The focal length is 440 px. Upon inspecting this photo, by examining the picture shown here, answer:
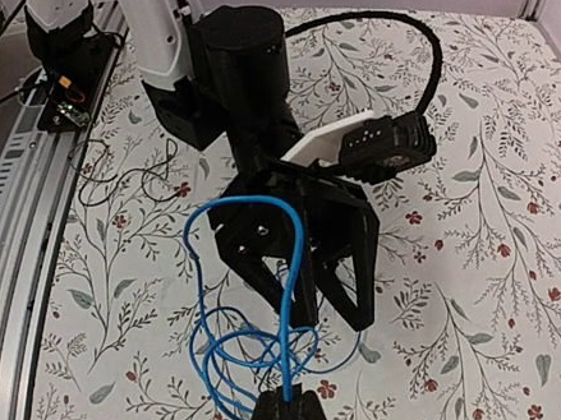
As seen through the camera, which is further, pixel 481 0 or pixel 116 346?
pixel 481 0

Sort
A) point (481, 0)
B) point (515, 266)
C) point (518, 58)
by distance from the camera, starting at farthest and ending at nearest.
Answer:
point (481, 0) → point (518, 58) → point (515, 266)

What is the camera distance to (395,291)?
0.402 metres

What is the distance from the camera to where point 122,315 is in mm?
393

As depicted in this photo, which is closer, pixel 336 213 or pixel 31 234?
pixel 336 213

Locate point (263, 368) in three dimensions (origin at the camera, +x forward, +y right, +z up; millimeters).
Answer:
(369, -15, -140)

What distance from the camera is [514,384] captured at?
13.61 inches

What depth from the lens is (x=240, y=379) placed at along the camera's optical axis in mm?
363

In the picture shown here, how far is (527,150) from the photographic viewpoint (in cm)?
49.0

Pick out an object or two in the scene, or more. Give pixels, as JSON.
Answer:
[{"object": "blue cable", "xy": [243, 328]}]

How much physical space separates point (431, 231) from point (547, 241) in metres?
0.141

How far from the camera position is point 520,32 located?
627 mm

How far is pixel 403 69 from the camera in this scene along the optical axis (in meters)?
0.567

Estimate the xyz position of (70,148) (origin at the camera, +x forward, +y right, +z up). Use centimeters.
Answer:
(50.3, -26.4, 7.5)

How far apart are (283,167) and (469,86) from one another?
1.337 feet

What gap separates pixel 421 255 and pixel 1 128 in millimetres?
570

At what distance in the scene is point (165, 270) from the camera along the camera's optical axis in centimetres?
41.8

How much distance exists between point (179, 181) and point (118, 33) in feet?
1.026
